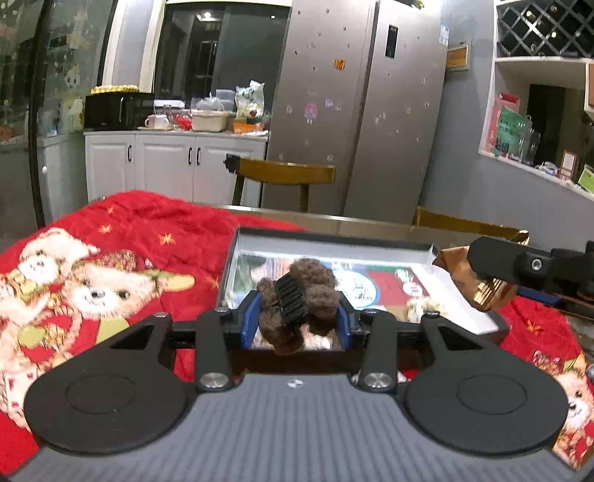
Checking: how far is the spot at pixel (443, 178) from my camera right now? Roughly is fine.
roughly 5 feet

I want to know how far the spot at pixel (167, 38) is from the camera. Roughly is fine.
roughly 6 feet

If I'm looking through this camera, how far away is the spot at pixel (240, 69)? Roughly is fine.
roughly 6 feet

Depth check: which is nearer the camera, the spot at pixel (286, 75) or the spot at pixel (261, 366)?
the spot at pixel (261, 366)

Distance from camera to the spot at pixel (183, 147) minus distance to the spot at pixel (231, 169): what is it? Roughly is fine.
roughly 2 feet

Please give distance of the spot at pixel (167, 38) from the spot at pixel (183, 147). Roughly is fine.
roughly 4 feet

